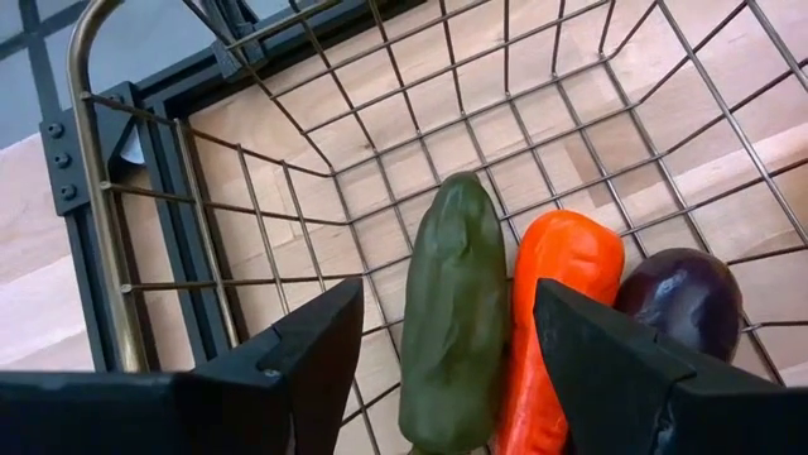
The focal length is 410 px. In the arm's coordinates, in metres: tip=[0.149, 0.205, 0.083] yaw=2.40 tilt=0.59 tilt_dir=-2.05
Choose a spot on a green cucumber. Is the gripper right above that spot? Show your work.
Green cucumber: at (451, 310)
Spot straight below the gripper: (457, 309)
Offset right in the image ≈ -0.004 m
Offset up in the image ≈ -0.001 m
Image right, in the arm's axes = (cos(yaw), sin(yaw)) = (cos(2.40), sin(2.40)) = (-0.737, 0.675)
Image up, in the arm's axes = (-sin(yaw), cos(yaw)) = (-0.675, -0.737)
Move = offset right × image right + offset up × image up = -0.004 × (-0.737, 0.675) + (-0.001) × (-0.675, -0.737) = (0.004, -0.002) m
Goal = tip + move = (0.149, 0.205) + (0.004, -0.002) = (0.153, 0.203) m
Length of the move = √(0.004² + (-0.002)²) = 0.004 m
Lined up (within 0.02 m)? 0.004 < 0.02, so yes
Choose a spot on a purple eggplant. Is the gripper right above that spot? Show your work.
Purple eggplant: at (689, 300)
Spot straight below the gripper: (457, 309)
Offset right in the image ≈ 0.084 m
Offset up in the image ≈ 0.002 m
Image right, in the arm's axes = (cos(yaw), sin(yaw)) = (cos(2.40), sin(2.40)) = (-0.737, 0.675)
Image up, in the arm's axes = (-sin(yaw), cos(yaw)) = (-0.675, -0.737)
Move = offset right × image right + offset up × image up = 0.084 × (-0.737, 0.675) + 0.002 × (-0.675, -0.737) = (-0.063, 0.055) m
Goal = tip + move = (0.149, 0.205) + (-0.063, 0.055) = (0.086, 0.260) m
Length of the move = √((-0.063)² + 0.055²) = 0.084 m
Lined up (within 0.02 m)? 0.084 ≥ 0.02, so no
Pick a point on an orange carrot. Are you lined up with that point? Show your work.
Orange carrot: at (568, 250)
Spot straight below the gripper: (457, 309)
Offset right in the image ≈ 0.043 m
Offset up in the image ≈ 0.021 m
Image right, in the arm's axes = (cos(yaw), sin(yaw)) = (cos(2.40), sin(2.40)) = (-0.737, 0.675)
Image up, in the arm's axes = (-sin(yaw), cos(yaw)) = (-0.675, -0.737)
Move = offset right × image right + offset up × image up = 0.043 × (-0.737, 0.675) + 0.021 × (-0.675, -0.737) = (-0.046, 0.014) m
Goal = tip + move = (0.149, 0.205) + (-0.046, 0.014) = (0.103, 0.219) m
Length of the move = √((-0.046)² + 0.014²) = 0.048 m
Lined up (within 0.02 m)? 0.048 ≥ 0.02, so no
